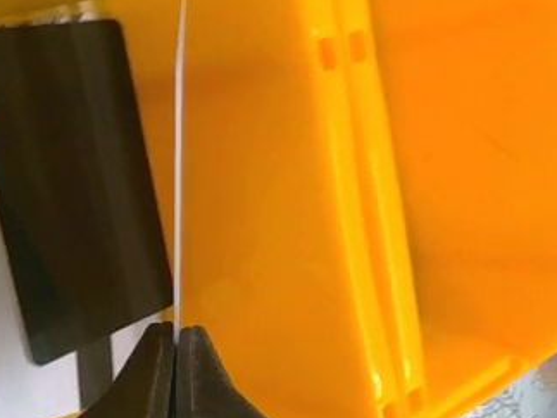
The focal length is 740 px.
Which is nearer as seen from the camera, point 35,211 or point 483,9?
point 35,211

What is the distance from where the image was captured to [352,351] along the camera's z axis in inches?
7.02

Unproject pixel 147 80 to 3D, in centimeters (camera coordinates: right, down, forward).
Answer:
(-3.6, -3.5, 20.2)

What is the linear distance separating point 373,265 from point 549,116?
112mm

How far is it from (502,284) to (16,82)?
0.19 metres

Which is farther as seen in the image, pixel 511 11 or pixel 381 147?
pixel 511 11

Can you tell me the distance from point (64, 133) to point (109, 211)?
0.02m

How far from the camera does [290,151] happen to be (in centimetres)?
17.5

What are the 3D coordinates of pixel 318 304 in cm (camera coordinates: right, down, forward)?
(0.9, 2.3, 18.2)

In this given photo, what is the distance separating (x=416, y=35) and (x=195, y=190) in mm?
121

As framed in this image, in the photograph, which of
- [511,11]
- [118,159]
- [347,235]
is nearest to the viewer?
[347,235]

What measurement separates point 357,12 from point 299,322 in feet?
0.25

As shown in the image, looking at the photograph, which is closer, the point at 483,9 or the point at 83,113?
the point at 83,113

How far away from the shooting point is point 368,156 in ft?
0.57

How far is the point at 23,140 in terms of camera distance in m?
0.17

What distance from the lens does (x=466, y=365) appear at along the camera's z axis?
0.28 m

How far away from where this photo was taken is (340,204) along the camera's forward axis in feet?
0.56

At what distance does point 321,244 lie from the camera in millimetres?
175

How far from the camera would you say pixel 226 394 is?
0.10 m

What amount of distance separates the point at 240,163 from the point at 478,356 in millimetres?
148

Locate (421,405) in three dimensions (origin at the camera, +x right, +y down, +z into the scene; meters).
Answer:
(0.036, 0.050, 0.192)

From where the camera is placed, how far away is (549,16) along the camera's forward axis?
248 mm

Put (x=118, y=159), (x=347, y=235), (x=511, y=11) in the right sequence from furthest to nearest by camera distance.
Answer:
(x=511, y=11), (x=118, y=159), (x=347, y=235)
